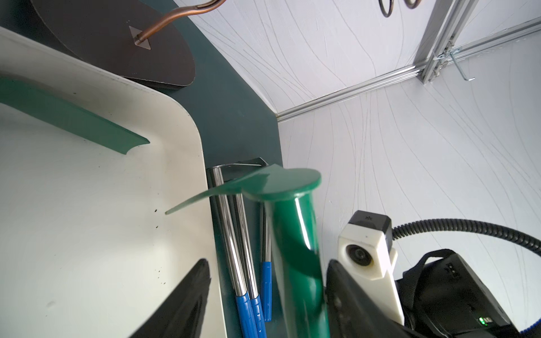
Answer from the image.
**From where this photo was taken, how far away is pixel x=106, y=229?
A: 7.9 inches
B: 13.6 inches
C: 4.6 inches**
A

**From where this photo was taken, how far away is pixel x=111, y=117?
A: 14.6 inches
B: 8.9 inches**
B

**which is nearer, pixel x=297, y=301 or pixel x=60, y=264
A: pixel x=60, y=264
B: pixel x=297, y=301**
B

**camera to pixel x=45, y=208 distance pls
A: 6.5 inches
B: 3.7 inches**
A

